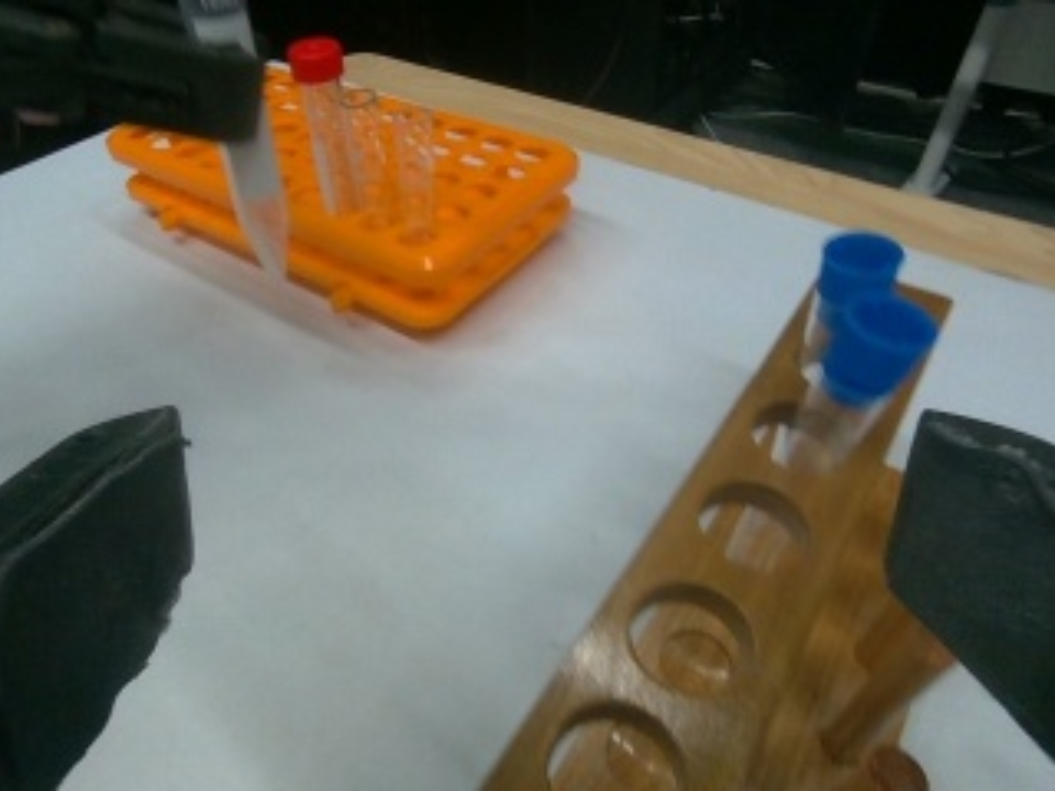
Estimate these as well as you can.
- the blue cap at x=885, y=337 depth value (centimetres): 14
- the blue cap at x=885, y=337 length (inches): 1
